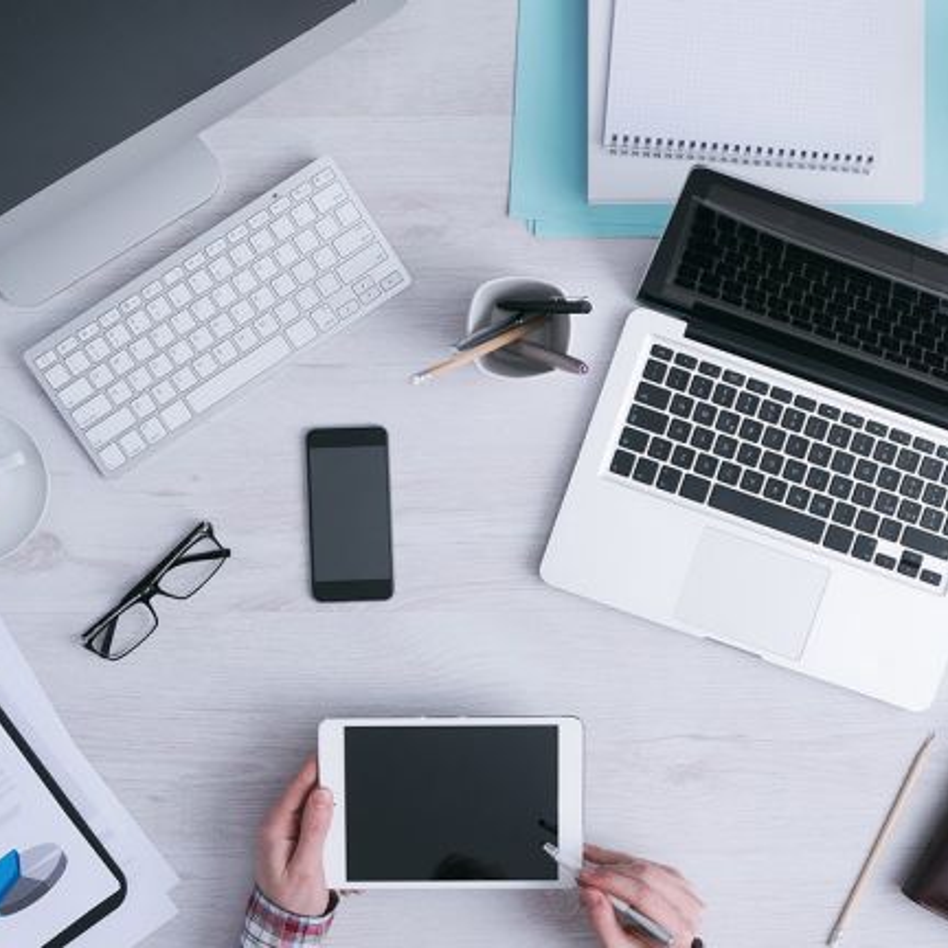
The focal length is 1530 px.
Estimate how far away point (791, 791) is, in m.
1.164
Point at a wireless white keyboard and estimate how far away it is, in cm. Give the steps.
Pixel: (218, 317)
Edge pixels: (64, 418), (371, 220)
Apparent size = √((371 − 64)² + (418 − 220)²) = 365 px
Actual size ≈ 27.3 cm
Depth = focal length × actual size / apparent size = 1530 × 27.3 / 365 = 114.4 cm
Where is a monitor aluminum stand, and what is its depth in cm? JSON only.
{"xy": [104, 224], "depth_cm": 114.2}
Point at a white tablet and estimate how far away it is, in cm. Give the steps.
Pixel: (453, 802)
Edge pixels: (336, 804), (582, 797)
Apparent size = √((582 − 336)² + (804 − 797)²) = 246 px
Actual size ≈ 17.9 cm
Depth = focal length × actual size / apparent size = 1530 × 17.9 / 246 = 111.3 cm
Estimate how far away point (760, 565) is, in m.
1.152
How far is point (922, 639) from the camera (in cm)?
115.2
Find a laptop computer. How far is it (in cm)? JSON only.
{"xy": [813, 437], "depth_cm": 115.4}
